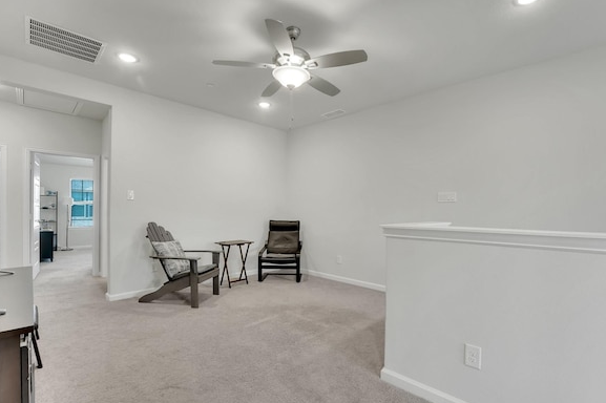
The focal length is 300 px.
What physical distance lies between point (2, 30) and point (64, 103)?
5.67 feet

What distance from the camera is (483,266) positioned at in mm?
1609

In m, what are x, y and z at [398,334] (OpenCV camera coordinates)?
(0.64, 0.89, 1.95)

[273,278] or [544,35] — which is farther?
[273,278]

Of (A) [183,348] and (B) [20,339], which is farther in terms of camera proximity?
(A) [183,348]

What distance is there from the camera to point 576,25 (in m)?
2.39

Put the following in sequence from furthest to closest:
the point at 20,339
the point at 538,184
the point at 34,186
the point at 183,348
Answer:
the point at 34,186 → the point at 538,184 → the point at 183,348 → the point at 20,339

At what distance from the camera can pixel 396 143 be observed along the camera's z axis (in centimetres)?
417

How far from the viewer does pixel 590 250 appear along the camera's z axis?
130 cm

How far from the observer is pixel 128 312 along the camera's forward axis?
131 inches

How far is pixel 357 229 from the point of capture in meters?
4.59

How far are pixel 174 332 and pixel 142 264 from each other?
154cm

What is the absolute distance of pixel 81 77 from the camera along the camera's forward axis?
3529 mm

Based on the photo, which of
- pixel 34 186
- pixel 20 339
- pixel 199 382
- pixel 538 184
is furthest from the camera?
pixel 34 186

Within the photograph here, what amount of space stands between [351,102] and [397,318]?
10.3 feet

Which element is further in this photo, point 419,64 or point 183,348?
point 419,64

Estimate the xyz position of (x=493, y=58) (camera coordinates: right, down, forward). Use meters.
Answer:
(1.88, -1.41, 2.93)

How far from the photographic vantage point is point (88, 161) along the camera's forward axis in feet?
27.0

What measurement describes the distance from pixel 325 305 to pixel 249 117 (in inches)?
126

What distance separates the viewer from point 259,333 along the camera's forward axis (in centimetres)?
277

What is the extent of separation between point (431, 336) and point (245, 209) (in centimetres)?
386

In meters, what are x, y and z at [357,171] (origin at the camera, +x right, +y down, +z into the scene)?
(0.86, -0.46, 4.64)

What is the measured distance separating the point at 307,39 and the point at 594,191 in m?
2.97
